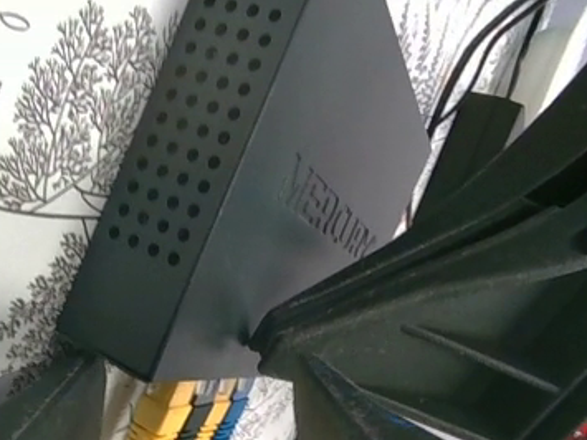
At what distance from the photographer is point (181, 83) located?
0.431 ft

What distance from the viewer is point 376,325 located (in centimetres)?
15.8

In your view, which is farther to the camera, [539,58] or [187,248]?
[539,58]

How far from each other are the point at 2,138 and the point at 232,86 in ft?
0.153

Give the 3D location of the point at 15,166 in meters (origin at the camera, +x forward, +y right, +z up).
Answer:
(0.104, -0.046, 0.009)

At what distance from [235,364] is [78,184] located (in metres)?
0.063

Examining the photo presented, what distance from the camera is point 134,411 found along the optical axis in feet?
0.551

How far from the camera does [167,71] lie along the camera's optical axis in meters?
0.132

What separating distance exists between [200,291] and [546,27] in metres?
0.475

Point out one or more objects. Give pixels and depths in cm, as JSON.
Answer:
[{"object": "yellow plug", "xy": [159, 417], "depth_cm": 15.6}]

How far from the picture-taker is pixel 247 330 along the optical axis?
0.159 metres

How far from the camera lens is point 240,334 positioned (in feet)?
0.514

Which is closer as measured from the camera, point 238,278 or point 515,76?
point 238,278

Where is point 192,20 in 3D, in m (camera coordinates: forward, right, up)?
(0.133, -0.021, 0.040)

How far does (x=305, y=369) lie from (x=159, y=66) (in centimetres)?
6.7

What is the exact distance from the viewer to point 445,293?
15.8 cm

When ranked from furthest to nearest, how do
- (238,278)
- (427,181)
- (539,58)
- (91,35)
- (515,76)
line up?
(539,58) > (515,76) > (427,181) > (238,278) > (91,35)

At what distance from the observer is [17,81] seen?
0.099 meters
